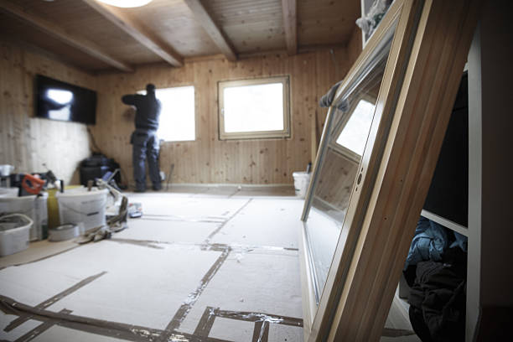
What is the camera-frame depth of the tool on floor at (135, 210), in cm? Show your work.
Edges: (135, 202), (135, 218)
Actual span across the view ≈ 14.8 cm
Span in the image = 218 − 202 = 16 px
Focal length ≈ 200 px
Distance = focal length × actual span / span in the image = 200 × 14.8 / 16 = 185.0 cm
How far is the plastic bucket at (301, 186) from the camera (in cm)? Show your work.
Edges: (302, 171), (302, 198)
Actual span across the view ≈ 35.0 cm
Span in the image = 198 − 171 = 27 px
Distance = focal length × actual span / span in the image = 200 × 35.0 / 27 = 259.3 cm
